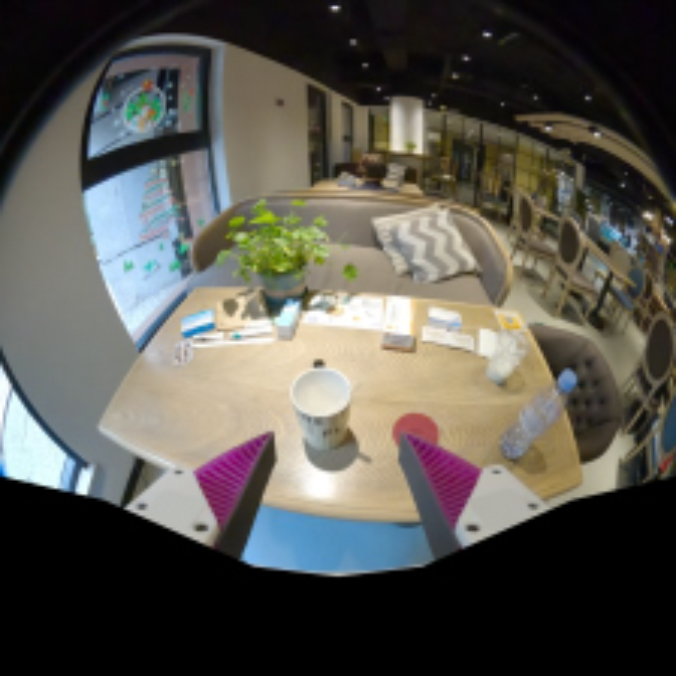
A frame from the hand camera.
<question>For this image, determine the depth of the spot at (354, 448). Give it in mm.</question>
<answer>roughly 444 millimetres</answer>
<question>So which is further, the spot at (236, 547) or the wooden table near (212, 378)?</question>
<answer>the wooden table near (212, 378)</answer>
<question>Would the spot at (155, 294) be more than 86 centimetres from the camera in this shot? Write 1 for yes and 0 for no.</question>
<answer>1</answer>
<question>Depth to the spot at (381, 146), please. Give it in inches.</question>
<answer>roughly 175.8 inches</answer>
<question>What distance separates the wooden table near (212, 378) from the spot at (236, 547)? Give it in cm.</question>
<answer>roughly 55.7 centimetres</answer>
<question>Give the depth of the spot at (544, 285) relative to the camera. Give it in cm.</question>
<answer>roughly 241.8 centimetres</answer>
